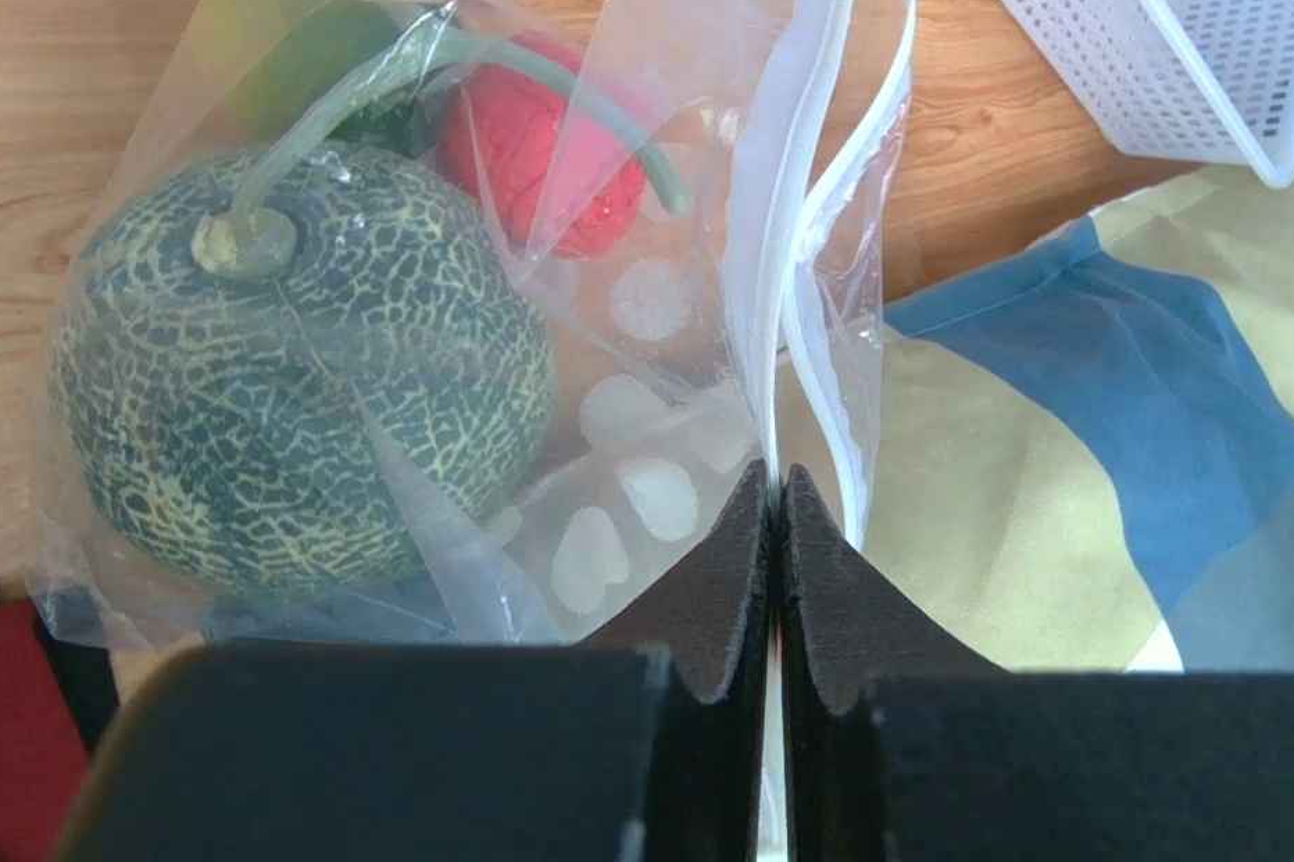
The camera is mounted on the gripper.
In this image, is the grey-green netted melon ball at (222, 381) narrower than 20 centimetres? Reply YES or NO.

YES

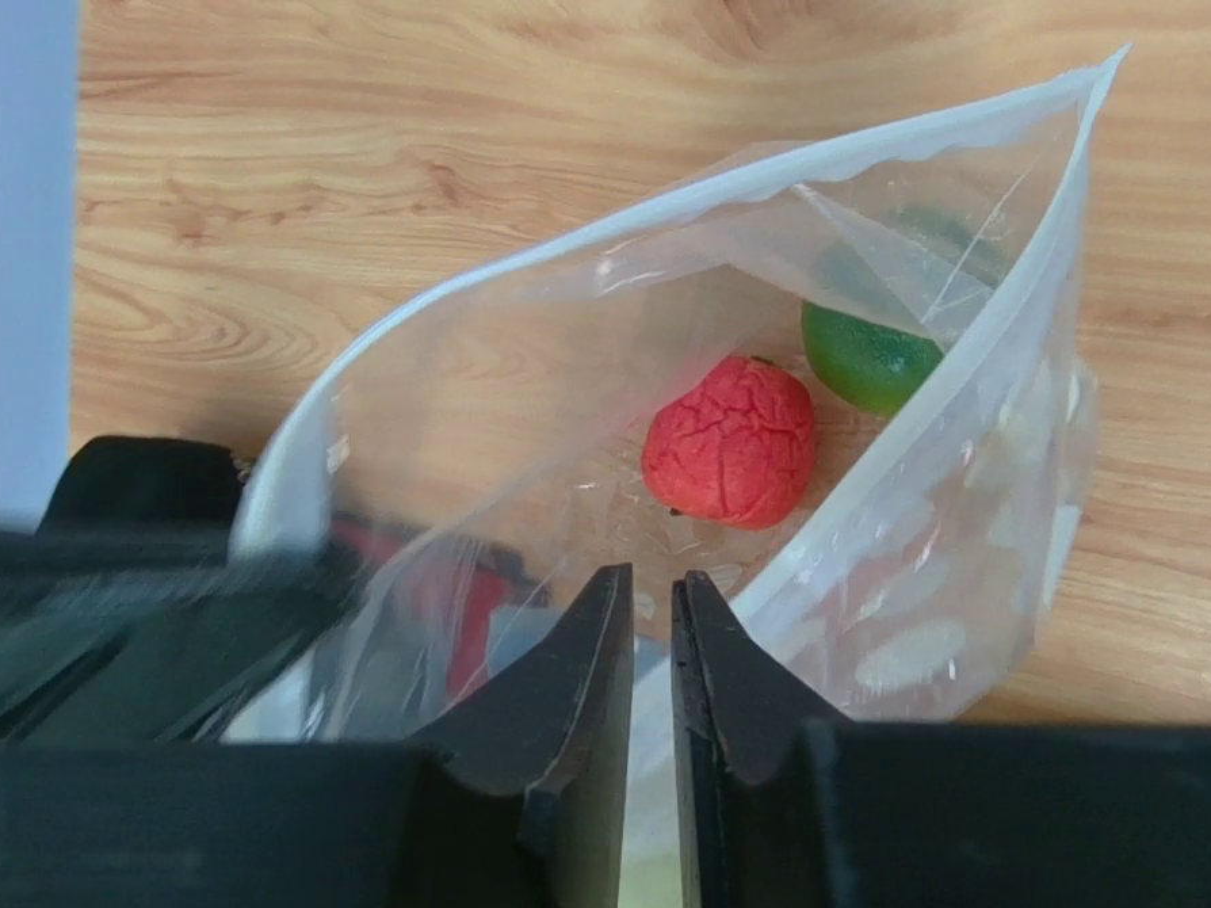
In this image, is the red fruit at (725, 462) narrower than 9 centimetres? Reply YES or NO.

YES

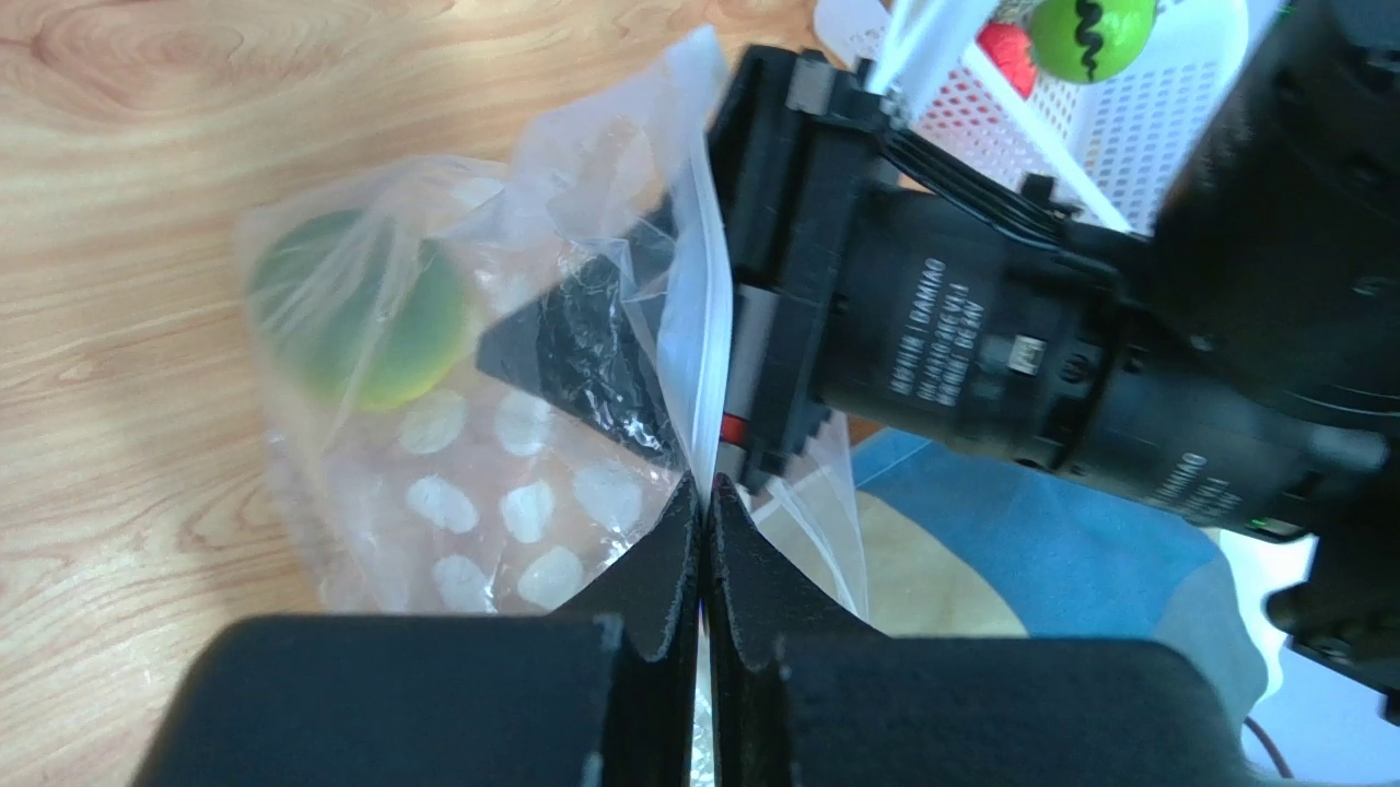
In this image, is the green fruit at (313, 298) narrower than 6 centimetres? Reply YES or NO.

NO

